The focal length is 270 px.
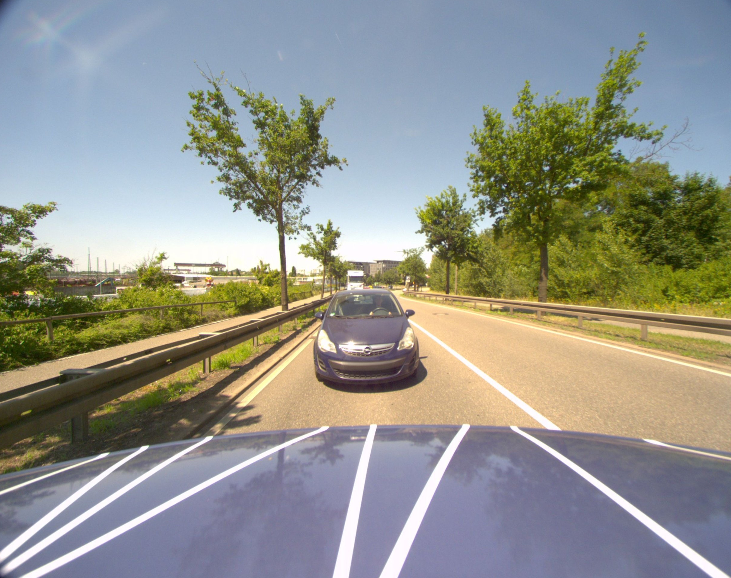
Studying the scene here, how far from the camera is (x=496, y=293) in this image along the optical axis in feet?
90.6

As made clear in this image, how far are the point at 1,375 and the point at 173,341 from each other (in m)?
3.39

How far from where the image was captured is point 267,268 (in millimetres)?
28907

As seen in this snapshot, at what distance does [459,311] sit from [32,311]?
54.8ft

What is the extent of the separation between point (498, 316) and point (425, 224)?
513 inches

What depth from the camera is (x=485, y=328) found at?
32.1 ft

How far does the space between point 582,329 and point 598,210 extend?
86.7 ft

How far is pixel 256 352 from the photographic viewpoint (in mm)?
6599

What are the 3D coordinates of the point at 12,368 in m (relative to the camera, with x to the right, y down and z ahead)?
(-6.26, 1.40, 5.08)

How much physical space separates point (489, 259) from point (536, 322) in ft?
62.7

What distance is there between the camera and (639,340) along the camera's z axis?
22.8 ft

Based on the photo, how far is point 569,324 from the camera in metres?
9.97

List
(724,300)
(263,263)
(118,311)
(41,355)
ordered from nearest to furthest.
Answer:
(41,355), (118,311), (724,300), (263,263)

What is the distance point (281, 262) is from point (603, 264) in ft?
58.0

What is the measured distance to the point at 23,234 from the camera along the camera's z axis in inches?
286

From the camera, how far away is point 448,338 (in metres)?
8.35

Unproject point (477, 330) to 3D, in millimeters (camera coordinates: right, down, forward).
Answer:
(3909, 1453, 9401)

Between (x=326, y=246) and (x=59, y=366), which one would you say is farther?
(x=326, y=246)

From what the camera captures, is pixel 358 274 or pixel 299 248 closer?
pixel 299 248

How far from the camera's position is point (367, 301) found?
5585 mm

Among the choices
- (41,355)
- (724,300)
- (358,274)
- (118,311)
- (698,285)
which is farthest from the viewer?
(358,274)

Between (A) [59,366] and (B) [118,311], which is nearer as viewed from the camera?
(A) [59,366]

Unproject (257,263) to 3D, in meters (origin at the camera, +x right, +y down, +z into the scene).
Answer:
(-10.79, -2.60, 27.90)
